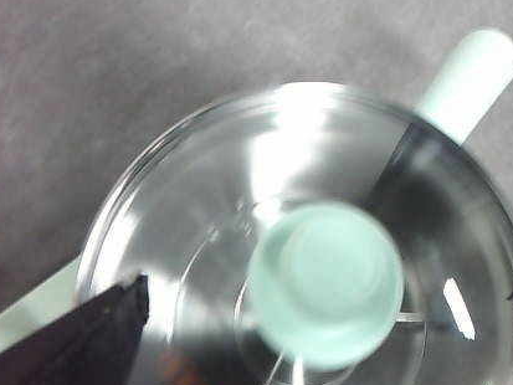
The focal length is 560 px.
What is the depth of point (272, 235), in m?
0.171
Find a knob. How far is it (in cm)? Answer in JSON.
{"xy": [326, 283], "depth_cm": 15.6}
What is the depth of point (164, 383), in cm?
19.8
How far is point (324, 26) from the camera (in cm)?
40.7
